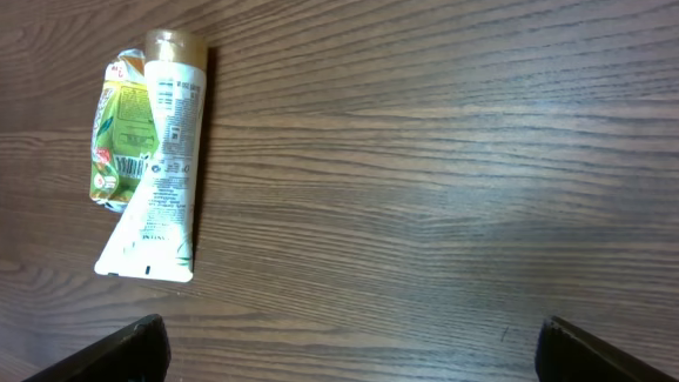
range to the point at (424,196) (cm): 26.1
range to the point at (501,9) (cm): 23.8
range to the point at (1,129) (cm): 49.0
